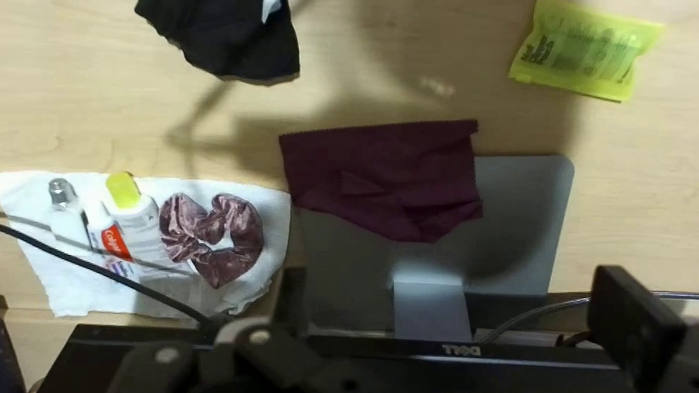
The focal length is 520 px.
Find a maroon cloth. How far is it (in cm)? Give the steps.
Pixel: (383, 175)
Endpoints: (290, 191), (474, 179)
Size in pixels = √((474 - 290)² + (191 - 179)²) = 184 px
Actual size ≈ 16.5 cm
Depth = focal length × actual size / size in pixels = 520 × 16.5 / 184 = 46.6 cm
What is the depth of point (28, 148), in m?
0.47
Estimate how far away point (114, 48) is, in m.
0.42
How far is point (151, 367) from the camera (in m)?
0.10
